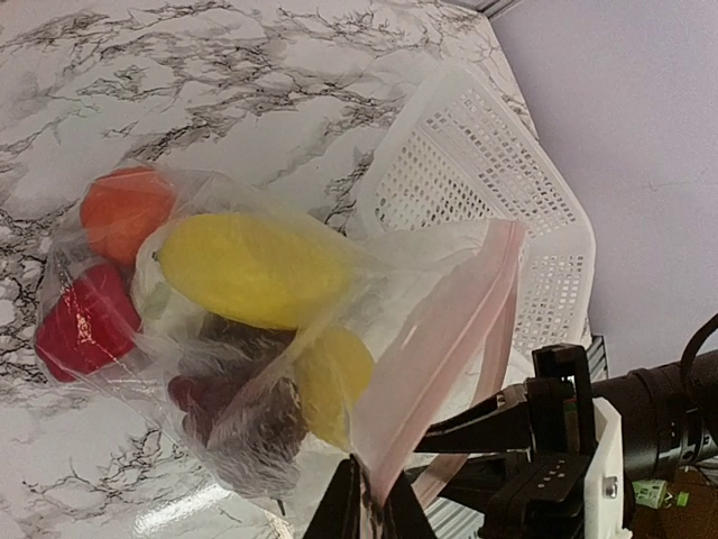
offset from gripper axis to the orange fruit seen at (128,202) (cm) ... 17 left, then 4 up
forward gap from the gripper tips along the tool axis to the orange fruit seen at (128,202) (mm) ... 170
